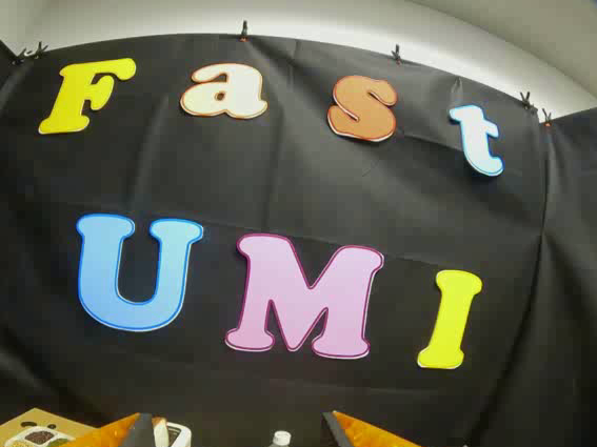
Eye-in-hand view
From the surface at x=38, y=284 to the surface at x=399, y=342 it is 990 millimeters.
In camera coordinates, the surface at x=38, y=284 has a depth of 727 millimeters.
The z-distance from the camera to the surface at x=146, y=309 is 750 millimeters.
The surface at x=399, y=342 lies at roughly 820 millimeters from the camera.
